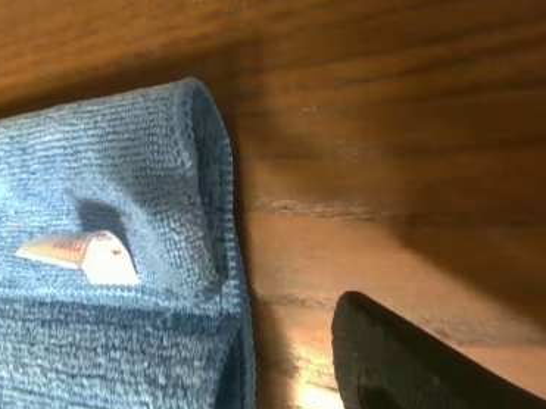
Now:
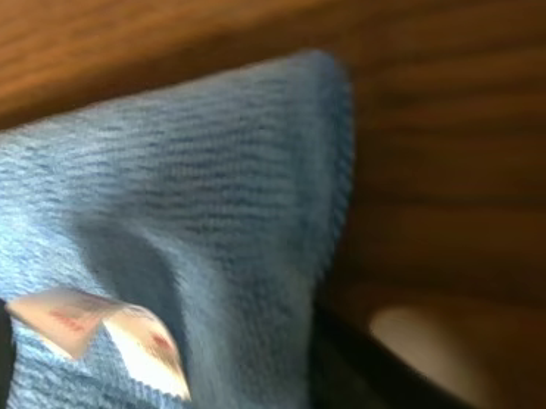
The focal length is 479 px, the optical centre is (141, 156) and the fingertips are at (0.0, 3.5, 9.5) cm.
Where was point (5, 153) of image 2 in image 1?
out of view
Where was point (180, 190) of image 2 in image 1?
[114, 163]
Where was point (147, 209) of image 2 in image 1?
[95, 175]
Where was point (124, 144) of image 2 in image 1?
[77, 134]
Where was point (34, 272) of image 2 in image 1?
[6, 229]
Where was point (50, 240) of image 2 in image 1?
[22, 201]
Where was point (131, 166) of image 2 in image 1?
[82, 149]
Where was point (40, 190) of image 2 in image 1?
[16, 165]
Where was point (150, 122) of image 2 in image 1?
[93, 121]
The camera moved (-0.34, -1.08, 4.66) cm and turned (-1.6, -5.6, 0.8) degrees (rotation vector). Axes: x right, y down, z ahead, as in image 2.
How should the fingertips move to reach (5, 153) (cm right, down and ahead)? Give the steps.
In image 1: out of view, so can't triangulate
Depth by eye ≈ 13.0 cm
Right of the camera = (x − centre x) × depth ÷ focal length = (5 − 141) × 13.0 ÷ 479 = -3.7 cm
Down from the camera = (y − centre y) × depth ÷ focal length = (153 − 156) × 13.0 ÷ 479 = -0.1 cm
From the fingertips = (right, down, depth) − fingertips = (-3.7, -0.1, 13.0) − (0.0, 3.5, 9.5) = (-3.7, -3.6, 3.5) cm
Between the fingers? no
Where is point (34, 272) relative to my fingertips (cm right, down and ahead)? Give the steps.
In image 1: (6, 229)
Lens distortion: small
Corrected for the turn = (6, 229) rotated by (1.6, 5.6, -0.8) degrees = (57, 215)
Shift in y = 215 − 272 = -57 px
Pixels from centre = 215 − 156 = 59 px
Depth = (focal length × move down − pixels from centre × move ahead) ÷ shift = (479 × (-1.08) − 59 × 4.66) ÷ (-57) = (-517.32 − 274.94) ÷ (-57) = -792.26 ÷ (-57) = 13.9 cm
Right of the camera = (x − centre x) × depth ÷ focal length = (34 − 141) × 13.9 ÷ 479 = -3.1 cm
Down from the camera = (y − centre y) × depth ÷ focal length = (272 − 156) × 13.9 ÷ 479 = 3.4 cm
From the fingertips = (right, down, depth) − fingertips = (-3.1, 3.4, 13.9) − (0.0, 3.5, 9.5) = (-3.1, -0.1, 4.4) cm
Between the fingers? no
